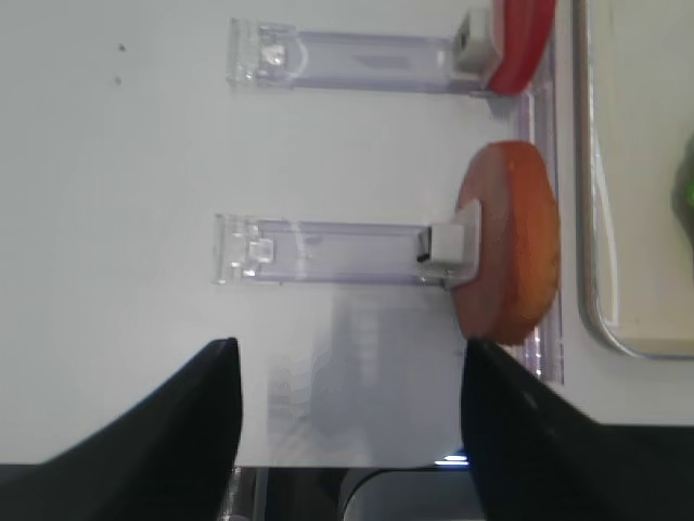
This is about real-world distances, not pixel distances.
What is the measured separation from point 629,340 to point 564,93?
14.4 centimetres

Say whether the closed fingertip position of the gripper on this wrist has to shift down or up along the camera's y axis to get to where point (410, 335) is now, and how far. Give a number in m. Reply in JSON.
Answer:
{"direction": "down", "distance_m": 0.025}

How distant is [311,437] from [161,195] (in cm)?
15.1

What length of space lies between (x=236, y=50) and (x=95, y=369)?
189mm

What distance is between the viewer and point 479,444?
4.16 inches

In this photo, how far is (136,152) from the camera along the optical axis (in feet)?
0.964

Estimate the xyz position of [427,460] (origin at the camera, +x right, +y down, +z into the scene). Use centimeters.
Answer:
(4.1, 11.5, 27.5)

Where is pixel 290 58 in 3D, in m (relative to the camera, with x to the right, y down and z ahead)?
(-0.034, -0.104, 0.309)

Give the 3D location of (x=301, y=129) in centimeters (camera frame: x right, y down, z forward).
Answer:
(-2.6, -6.1, 30.2)

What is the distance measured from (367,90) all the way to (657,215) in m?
0.180

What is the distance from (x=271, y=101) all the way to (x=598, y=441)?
0.263 meters

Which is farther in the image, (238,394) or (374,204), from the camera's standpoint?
(374,204)

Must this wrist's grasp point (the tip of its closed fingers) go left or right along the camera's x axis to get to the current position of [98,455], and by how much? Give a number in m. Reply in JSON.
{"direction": "left", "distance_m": 0.035}

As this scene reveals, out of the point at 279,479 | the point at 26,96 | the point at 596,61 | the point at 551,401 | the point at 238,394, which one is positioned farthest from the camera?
the point at 596,61

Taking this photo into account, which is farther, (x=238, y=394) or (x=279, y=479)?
(x=279, y=479)

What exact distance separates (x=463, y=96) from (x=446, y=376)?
0.160 metres

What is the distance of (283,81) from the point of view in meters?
0.306

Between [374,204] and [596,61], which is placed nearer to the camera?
[374,204]

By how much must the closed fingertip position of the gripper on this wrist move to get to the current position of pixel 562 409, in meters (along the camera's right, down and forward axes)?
(0.034, 0.000, -0.034)

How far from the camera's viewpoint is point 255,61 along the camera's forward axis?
1.007ft

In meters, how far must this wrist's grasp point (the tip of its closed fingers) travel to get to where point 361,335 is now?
0.165

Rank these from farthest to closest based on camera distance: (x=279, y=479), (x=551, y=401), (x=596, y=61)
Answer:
(x=596, y=61), (x=279, y=479), (x=551, y=401)

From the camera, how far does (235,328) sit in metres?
0.281

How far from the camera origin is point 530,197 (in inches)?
7.93

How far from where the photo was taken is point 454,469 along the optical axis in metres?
0.276

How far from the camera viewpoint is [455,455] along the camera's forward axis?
277 millimetres

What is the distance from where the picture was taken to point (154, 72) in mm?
302
